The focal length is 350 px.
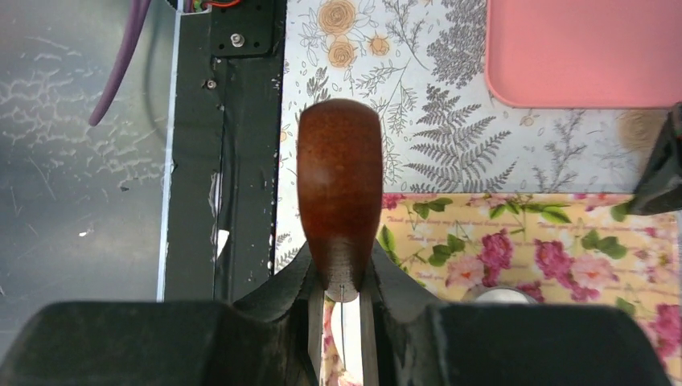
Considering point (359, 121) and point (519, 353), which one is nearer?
point (519, 353)

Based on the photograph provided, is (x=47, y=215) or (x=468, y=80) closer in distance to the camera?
(x=468, y=80)

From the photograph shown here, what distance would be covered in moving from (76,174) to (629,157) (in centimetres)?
57.2

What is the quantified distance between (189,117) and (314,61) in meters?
0.149

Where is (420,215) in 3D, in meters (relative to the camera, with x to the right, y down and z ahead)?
(0.072, 0.018, 0.330)

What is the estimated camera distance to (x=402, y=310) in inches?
2.75

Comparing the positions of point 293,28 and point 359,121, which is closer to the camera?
point 359,121

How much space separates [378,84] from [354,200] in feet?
1.011

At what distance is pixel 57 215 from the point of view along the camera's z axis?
40.2 centimetres

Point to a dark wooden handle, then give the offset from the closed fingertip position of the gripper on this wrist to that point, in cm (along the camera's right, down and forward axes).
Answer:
[338,177], offset (0.0, -2.2, -8.8)

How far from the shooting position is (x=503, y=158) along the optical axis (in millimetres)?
324

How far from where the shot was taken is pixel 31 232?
0.407 meters

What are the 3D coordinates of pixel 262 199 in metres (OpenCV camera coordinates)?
(-0.085, 0.003, 0.362)

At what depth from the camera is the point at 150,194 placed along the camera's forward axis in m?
0.382

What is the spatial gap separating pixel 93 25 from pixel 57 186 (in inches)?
7.67

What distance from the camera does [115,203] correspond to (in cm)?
38.9

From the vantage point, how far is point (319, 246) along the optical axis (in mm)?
76

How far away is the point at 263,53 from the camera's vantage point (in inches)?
14.23
